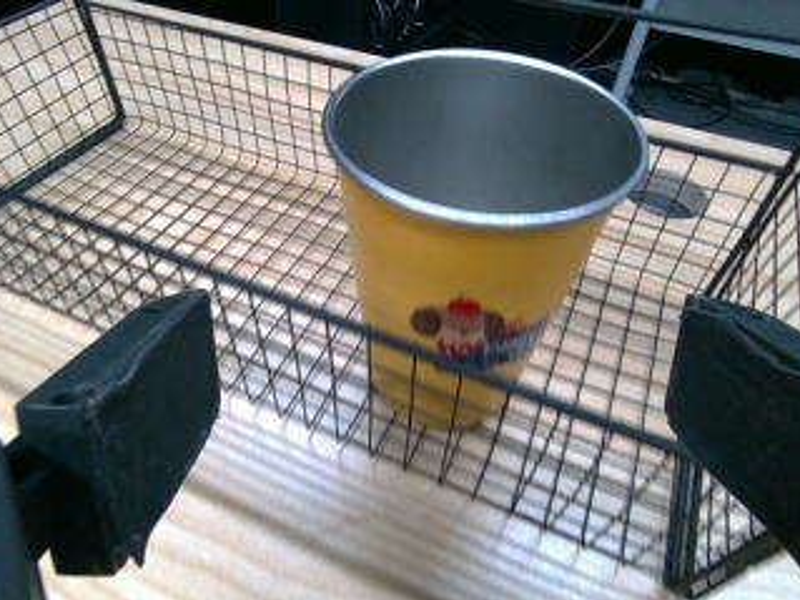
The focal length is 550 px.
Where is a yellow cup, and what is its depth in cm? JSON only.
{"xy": [480, 227], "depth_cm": 11.8}
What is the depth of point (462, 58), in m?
0.17
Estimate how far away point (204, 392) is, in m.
0.08
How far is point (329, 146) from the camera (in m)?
0.13
